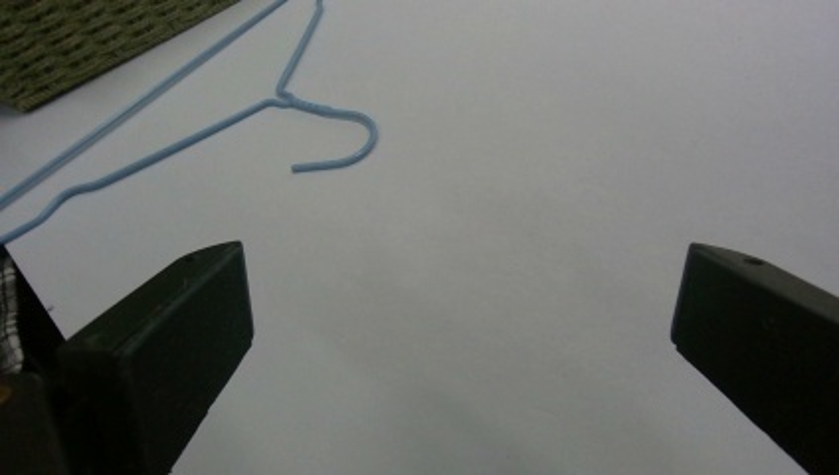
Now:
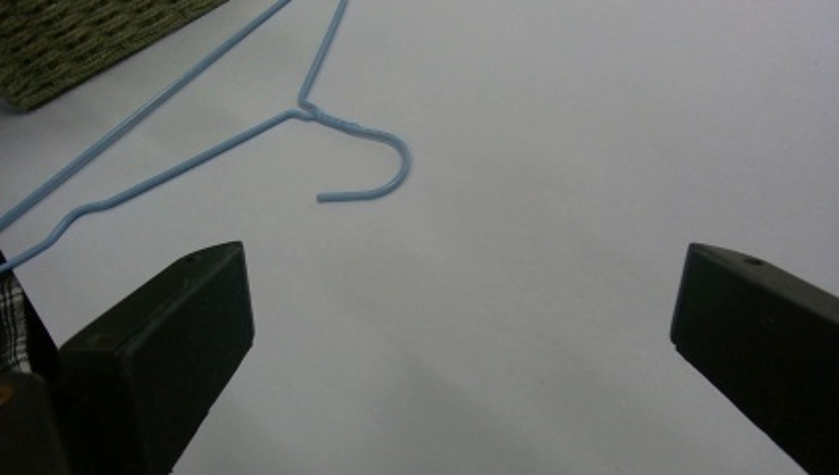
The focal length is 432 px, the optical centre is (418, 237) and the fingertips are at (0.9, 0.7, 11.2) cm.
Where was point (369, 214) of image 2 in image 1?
[339, 181]
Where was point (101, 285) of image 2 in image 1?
[92, 262]
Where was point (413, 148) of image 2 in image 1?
[381, 125]
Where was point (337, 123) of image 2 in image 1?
[311, 107]
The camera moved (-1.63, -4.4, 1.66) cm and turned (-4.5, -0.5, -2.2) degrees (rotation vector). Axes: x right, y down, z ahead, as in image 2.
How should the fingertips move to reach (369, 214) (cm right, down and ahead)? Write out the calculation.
Same point in image 1: (339, 181)
Lens distortion: small
With the camera's turn undone = (339, 181) rotated by (4.5, 0.5, 2.2) degrees = (345, 143)
Shift in y = 143 - 214 = -71 px
Pixels from centre = 143 - 237 = -94 px
Depth = (focal length × move down - pixels from centre × move ahead) / shift = (432 × (-4.4) - (-94) × 1.66) / (-71) = (-1900.8 - (-156.04)) / (-71) = -1744.76 / (-71) = 24.6 cm
Right of the camera = (x - centre x) × depth / focal length = (369 - 418) × 24.6 / 432 = -2.8 cm
Down from the camera = (y - centre y) × depth / focal length = (214 - 237) × 24.6 / 432 = -1.3 cm
From the fingertips = (right, down, depth) - fingertips = (-2.8, -1.3, 24.6) - (0.9, 0.7, 11.2) = (-3.7, -2.0, 13.4) cm
If I closed now, would that point be between the fingertips? no
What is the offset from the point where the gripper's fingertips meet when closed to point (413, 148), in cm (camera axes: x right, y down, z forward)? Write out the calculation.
Same point in image 1: (381, 125)
Lens distortion: small
With the camera's turn undone = (381, 125) rotated by (4.5, 0.5, 2.2) degrees = (389, 87)
Shift in y = 87 - 148 = -61 px
Pixels from centre = 87 - 237 = -150 px
Depth = (focal length × move down - pixels from centre × move ahead) / shift = (432 × (-4.4) - (-150) × 1.66) / (-61) = (-1900.8 - (-249)) / (-61) = -1651.8 / (-61) = 27.1 cm
Right of the camera = (x - centre x) × depth / focal length = (413 - 418) × 27.1 / 432 = -0.3 cm
Down from the camera = (y - centre y) × depth / focal length = (148 - 237) × 27.1 / 432 = -5.6 cm
From the fingertips = (right, down, depth) - fingertips = (-0.3, -5.6, 27.1) - (0.9, 0.7, 11.2) = (-1.2, -6.3, 15.9) cm
If I closed now, would that point be between the fingertips? no
